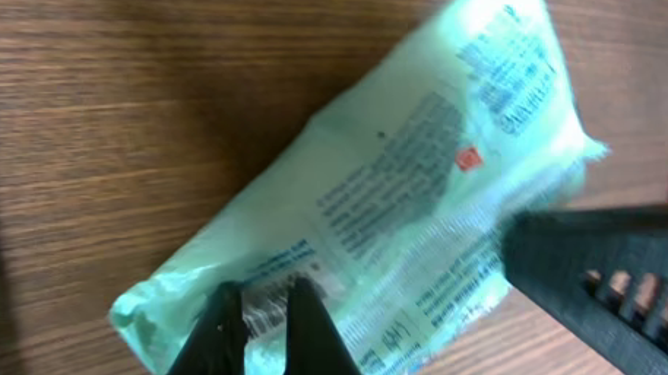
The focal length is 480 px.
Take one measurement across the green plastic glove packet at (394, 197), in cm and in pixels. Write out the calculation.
Physical size ~ 6.6 cm
Edges: (319, 113), (490, 306)
Size in the image = sqrt((490 - 319)**2 + (306 - 113)**2) = 258 px
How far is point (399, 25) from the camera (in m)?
0.130
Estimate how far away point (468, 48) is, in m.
0.103
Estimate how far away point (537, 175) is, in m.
0.112
